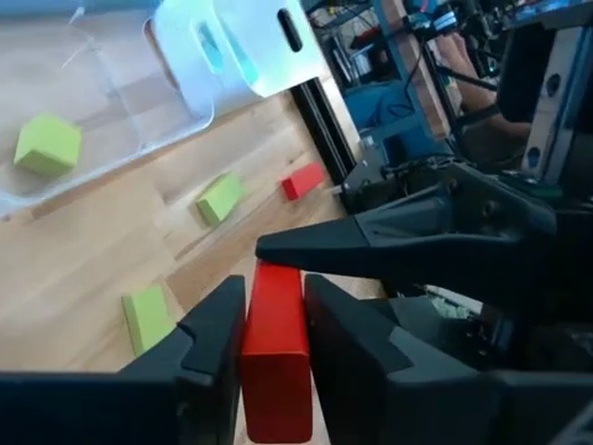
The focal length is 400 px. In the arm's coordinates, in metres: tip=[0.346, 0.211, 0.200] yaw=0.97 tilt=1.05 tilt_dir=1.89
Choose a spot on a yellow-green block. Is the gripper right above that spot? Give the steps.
Yellow-green block: at (47, 141)
Where the gripper would land: (279, 295)
Offset right in the image ~ -0.015 m
Offset up in the image ~ 0.130 m
Image right, in the arm's axes = (cos(yaw), sin(yaw)) = (cos(0.97), sin(0.97)) = (0.565, 0.825)
Image up, in the arm's axes = (-sin(yaw), cos(yaw)) = (-0.825, 0.565)
Move = offset right * image right + offset up * image up = -0.015 * (0.565, 0.825) + 0.130 * (-0.825, 0.565) = (-0.116, 0.061) m
New position = tip + move = (0.346, 0.211) + (-0.116, 0.061) = (0.230, 0.272) m
Distance to move = sqrt((-0.116)**2 + 0.061**2) = 0.131 m
Lined up (within 0.02 m)? 0.131 >= 0.02, so no
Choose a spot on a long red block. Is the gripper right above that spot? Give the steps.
Long red block: at (274, 352)
Where the gripper would land: (279, 295)
Offset right in the image ~ -0.021 m
Offset up in the image ~ -0.018 m
Image right, in the arm's axes = (cos(yaw), sin(yaw)) = (cos(0.97), sin(0.97)) = (0.565, 0.825)
Image up, in the arm's axes = (-sin(yaw), cos(yaw)) = (-0.825, 0.565)
Move = offset right * image right + offset up * image up = -0.021 * (0.565, 0.825) + (-0.018) * (-0.825, 0.565) = (0.003, -0.027) m
New position = tip + move = (0.346, 0.211) + (0.003, -0.027) = (0.349, 0.184) m
Distance to move = sqrt(0.003**2 + (-0.027)**2) = 0.027 m
Lined up (within 0.02 m)? 0.027 >= 0.02, so no
